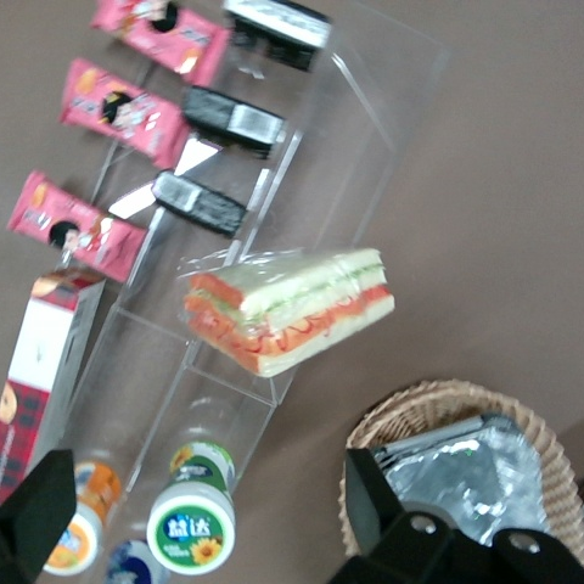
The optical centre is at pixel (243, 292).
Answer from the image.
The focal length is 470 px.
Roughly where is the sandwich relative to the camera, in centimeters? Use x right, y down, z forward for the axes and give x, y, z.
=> (2.4, 1.0, 26.0)
